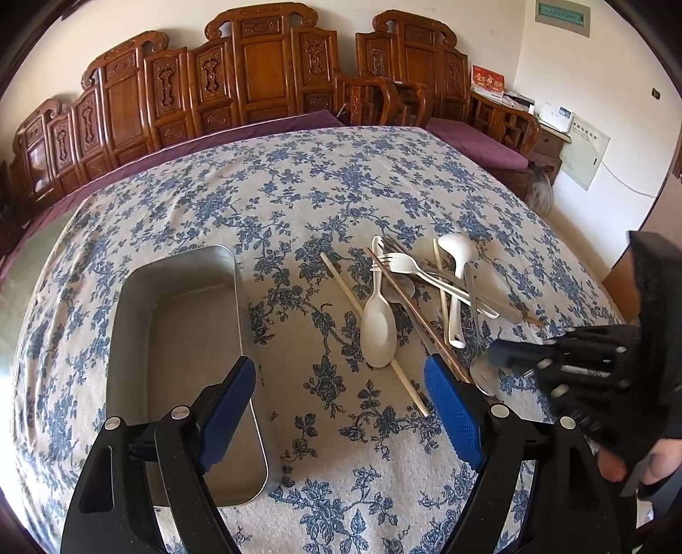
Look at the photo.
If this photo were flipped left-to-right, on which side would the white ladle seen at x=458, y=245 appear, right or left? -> Left
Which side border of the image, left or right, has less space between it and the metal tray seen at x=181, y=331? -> Left
